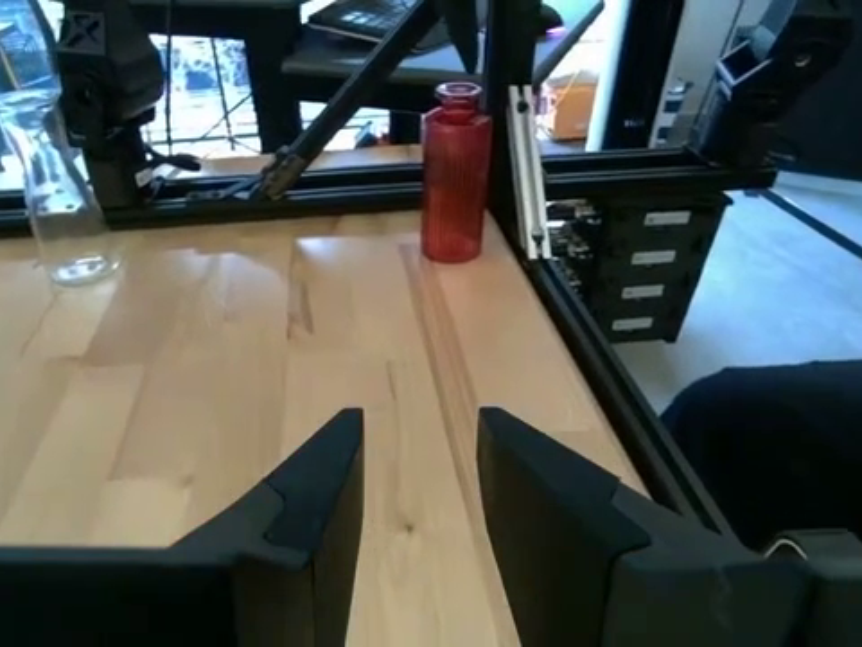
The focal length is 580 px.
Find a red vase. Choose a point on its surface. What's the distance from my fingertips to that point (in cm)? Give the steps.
Where the fingertips would meet: at (418, 431), depth: about 11.0 cm
Red vase: at (457, 126), depth: about 43.4 cm
Forward = object depth - fingertip depth = 43.4 - 11.0 = 32.4 cm
Right of the fingertips: about 5.9 cm
Down from the fingertips: about -17.0 cm
Distance = sqrt(forward^2 + right^2 + down^2) = sqrt(32.4^2 + 5.9^2 + (-17.0)^2) = 37.1 cm
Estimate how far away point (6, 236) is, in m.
0.55
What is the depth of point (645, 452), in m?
0.31
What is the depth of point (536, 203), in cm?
49.2
